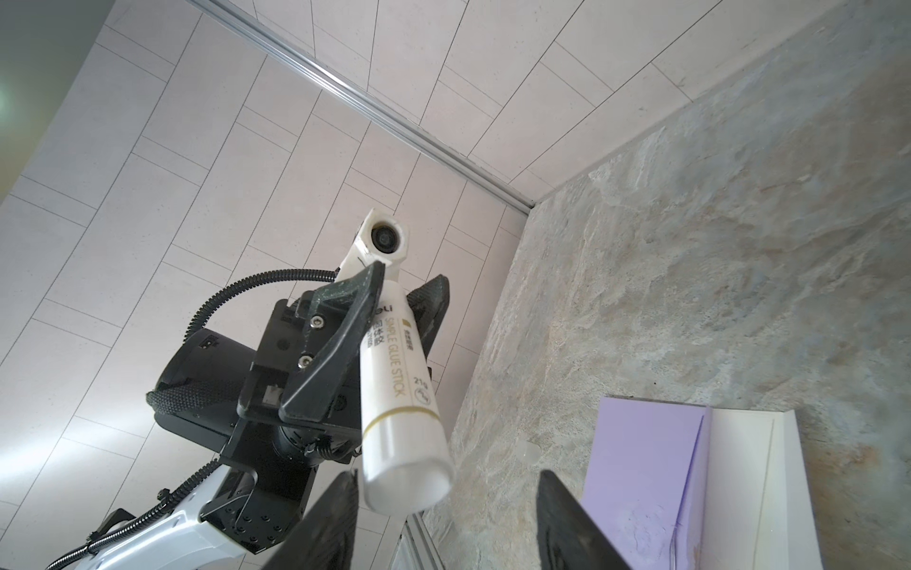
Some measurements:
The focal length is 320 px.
I'm trying to figure out if the white glue stick or the purple envelope is closer to the camera. Which?
=> the white glue stick
how far the purple envelope near 643,495 from the white glue stick near 409,471
Use meters. A rough figure will do.
=> 0.31 m
width check, the white glue stick vs 0.06 m: is it wider
(yes/no)
=> no
Guess the length of the white glue stick. Use meters. A rough figure will do.
=> 0.08 m
